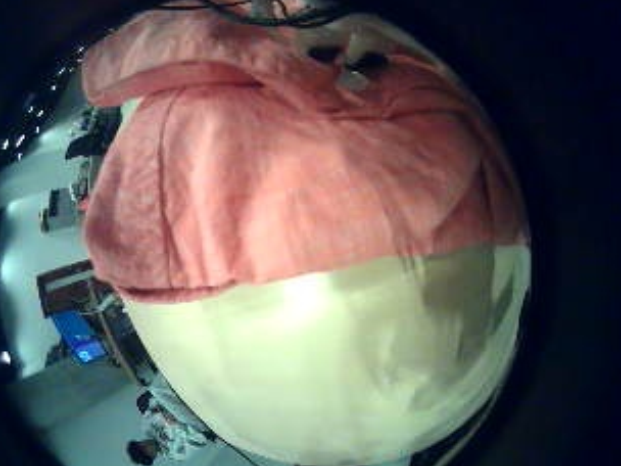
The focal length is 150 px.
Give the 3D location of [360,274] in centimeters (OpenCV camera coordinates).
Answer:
(2.1, 1.7, 6.4)

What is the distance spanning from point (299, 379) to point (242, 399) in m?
0.086

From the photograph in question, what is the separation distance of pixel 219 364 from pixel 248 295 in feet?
0.283

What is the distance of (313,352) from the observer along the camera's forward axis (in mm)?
69

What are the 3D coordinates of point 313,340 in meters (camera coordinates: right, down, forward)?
(0.005, 0.054, 0.068)

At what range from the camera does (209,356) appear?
0.273 feet

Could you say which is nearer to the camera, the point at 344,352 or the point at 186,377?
the point at 344,352

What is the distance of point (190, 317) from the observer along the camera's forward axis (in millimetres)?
83

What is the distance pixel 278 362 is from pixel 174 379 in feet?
0.867

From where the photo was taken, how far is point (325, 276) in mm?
66

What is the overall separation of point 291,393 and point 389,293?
0.316 feet

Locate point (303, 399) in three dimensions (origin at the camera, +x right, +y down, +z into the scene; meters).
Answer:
(0.007, 0.115, 0.071)

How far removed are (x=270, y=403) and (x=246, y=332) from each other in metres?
0.081

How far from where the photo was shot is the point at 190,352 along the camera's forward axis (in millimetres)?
88

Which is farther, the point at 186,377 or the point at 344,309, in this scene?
the point at 186,377

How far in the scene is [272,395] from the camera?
74mm

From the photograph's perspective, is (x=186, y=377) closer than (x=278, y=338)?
No

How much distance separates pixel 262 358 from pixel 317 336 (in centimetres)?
4.4

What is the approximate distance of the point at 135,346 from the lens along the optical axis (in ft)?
1.855

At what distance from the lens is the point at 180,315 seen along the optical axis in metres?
0.086

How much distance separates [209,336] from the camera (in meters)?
0.081
